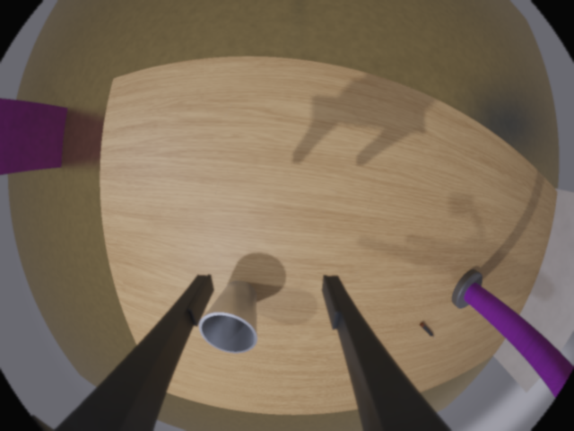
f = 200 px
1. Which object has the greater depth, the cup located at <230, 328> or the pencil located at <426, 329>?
The pencil is deeper.
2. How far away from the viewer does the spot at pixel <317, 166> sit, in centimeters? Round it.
Roughly 24 cm from the viewpoint.
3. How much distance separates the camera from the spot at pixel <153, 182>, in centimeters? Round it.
Depth: 24 cm.
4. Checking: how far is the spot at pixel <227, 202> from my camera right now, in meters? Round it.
About 0.25 m.
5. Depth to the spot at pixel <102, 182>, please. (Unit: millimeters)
238 mm, roughly.
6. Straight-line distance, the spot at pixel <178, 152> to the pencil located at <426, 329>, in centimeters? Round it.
My estimate is 55 cm.
